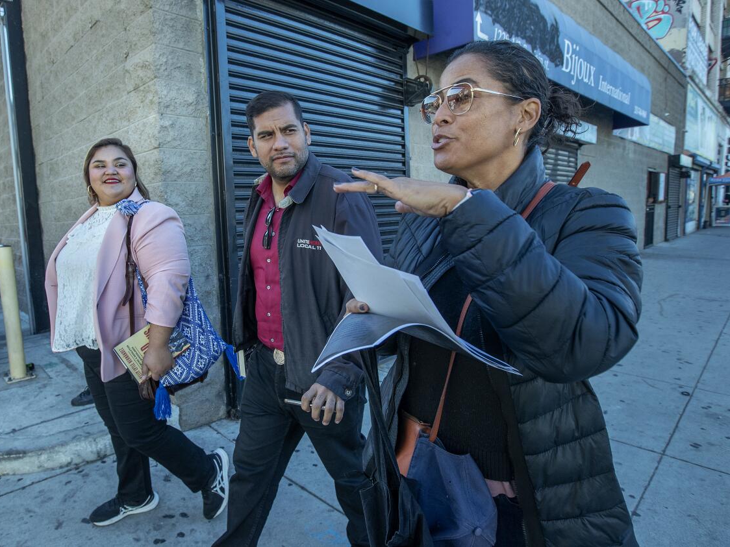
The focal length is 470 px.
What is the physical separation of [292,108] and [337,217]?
1.95 feet

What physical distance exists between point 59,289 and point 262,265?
3.59ft

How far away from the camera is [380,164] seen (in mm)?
4849

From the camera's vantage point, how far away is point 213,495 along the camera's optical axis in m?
2.52

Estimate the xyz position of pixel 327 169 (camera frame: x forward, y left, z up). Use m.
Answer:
(2.17, 0.17, 0.49)

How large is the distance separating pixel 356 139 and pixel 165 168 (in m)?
2.04

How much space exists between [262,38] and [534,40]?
3.83 meters

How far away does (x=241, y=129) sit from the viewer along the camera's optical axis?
3536mm

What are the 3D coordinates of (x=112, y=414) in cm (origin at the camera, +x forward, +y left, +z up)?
(237, 128, -71)

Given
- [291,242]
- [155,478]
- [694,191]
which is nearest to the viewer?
[291,242]

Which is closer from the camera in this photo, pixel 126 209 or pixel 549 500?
pixel 549 500

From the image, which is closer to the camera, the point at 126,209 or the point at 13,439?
the point at 126,209

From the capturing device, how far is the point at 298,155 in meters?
2.12

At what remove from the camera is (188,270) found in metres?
2.25

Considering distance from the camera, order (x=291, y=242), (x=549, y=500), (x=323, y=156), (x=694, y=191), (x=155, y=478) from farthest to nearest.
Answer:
(x=694, y=191)
(x=323, y=156)
(x=155, y=478)
(x=291, y=242)
(x=549, y=500)

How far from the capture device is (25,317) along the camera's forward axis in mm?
6789

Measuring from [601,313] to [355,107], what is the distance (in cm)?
407

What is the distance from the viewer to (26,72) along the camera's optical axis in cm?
534

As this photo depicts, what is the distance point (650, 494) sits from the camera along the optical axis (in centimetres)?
268

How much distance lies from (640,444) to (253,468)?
2654 mm

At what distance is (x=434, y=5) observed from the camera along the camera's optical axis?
4.84 metres

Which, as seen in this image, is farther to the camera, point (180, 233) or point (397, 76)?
point (397, 76)

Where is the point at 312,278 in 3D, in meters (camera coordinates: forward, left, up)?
(2.04, 0.23, -0.02)
